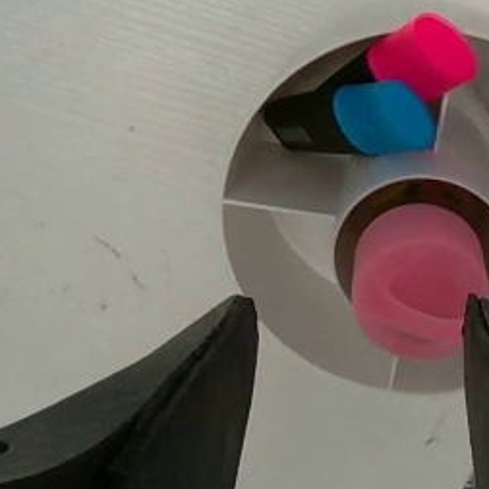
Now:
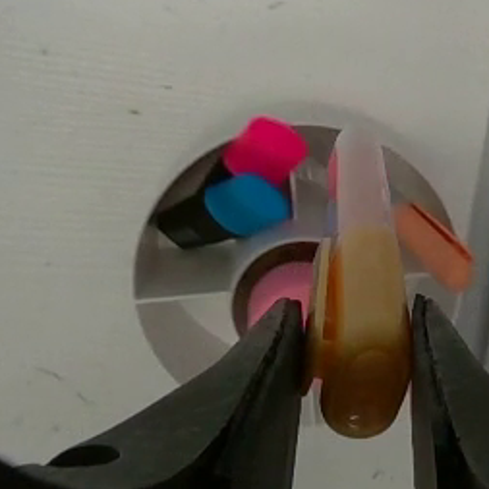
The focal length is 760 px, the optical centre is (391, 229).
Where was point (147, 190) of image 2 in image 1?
[259, 71]
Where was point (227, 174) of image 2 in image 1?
[368, 76]
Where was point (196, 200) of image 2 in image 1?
[318, 97]
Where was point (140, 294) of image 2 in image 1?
[230, 192]
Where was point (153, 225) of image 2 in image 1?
[260, 114]
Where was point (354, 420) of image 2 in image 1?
moved
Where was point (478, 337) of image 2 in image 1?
out of view
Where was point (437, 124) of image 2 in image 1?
out of view
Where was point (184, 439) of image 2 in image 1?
on the gripper
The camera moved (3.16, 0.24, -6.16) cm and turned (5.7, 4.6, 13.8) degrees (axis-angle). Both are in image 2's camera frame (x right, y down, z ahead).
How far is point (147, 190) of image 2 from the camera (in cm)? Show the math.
In image 1: (259, 71)
Lens distortion: small
Corrected for the turn = (259, 71) rotated by (-5.7, -4.6, -13.8) degrees = (173, 189)
Disparity in x = 173 - 147 = 26 px
Pixels from centre = 173 - 391 = -218 px
Depth = (focal length * move right - pixels from centre * move ahead) / disparity = (760 * 3.16 - (-218) * (-6.16)) / 26 = (2401.6 - 1342.88) / 26 = 1058.72 / 26 = 40.7 cm
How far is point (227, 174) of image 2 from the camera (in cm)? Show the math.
In image 1: (368, 76)
Lens distortion: small
Corrected for the turn = (368, 76) rotated by (-5.7, -4.6, -13.8) degrees = (281, 169)
Disparity in x = 281 - 227 = 54 px
Pixels from centre = 281 - 391 = -110 px
Depth = (focal length * move right - pixels from centre * move ahead) / disparity = (760 * 3.16 - (-110) * (-6.16)) / 54 = (2401.6 - 677.6) / 54 = 1724 / 54 = 31.9 cm
